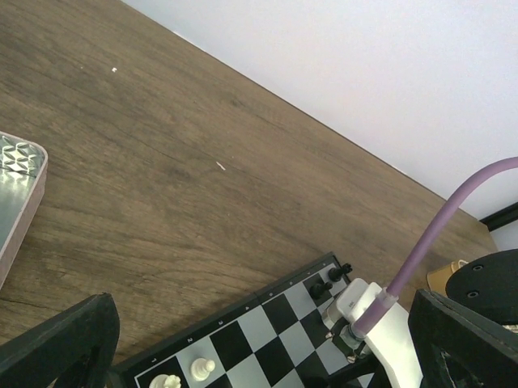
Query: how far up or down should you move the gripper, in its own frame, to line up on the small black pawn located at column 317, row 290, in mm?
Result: 171 mm down
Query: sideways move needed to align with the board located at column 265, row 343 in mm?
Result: 2 mm to the right
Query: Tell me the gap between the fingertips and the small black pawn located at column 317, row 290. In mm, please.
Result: 272 mm
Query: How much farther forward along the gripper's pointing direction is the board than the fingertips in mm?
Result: 135 mm
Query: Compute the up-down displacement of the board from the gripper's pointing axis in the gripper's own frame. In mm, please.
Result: 172 mm down
